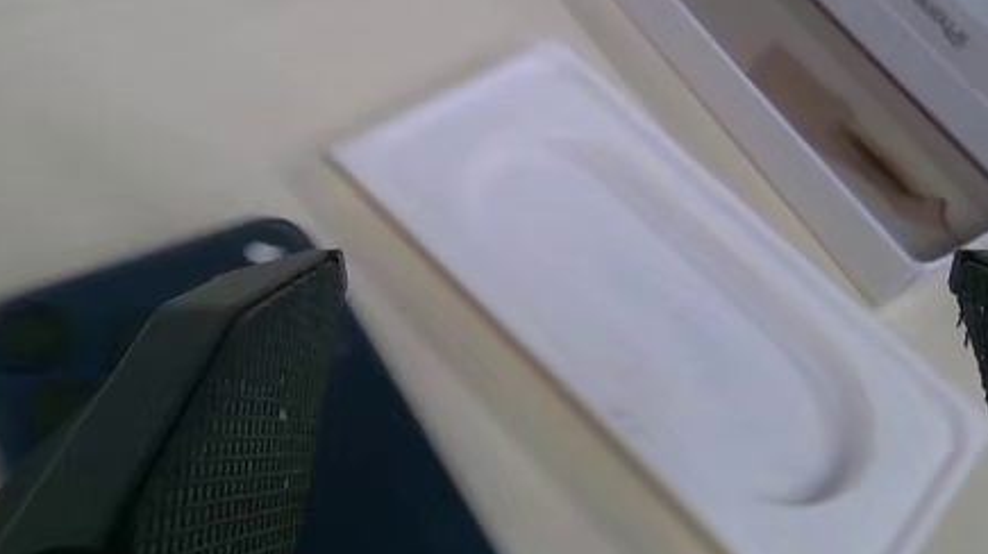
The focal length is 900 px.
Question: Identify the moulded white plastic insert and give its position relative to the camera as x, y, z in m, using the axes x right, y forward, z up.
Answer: 0.064, 0.232, -0.064

